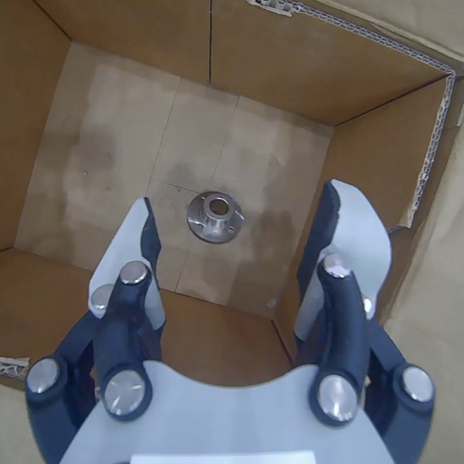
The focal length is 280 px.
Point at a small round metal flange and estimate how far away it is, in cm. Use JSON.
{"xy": [215, 217], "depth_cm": 30.2}
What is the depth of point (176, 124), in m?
0.289
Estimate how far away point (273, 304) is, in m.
0.313
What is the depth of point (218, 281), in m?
0.307
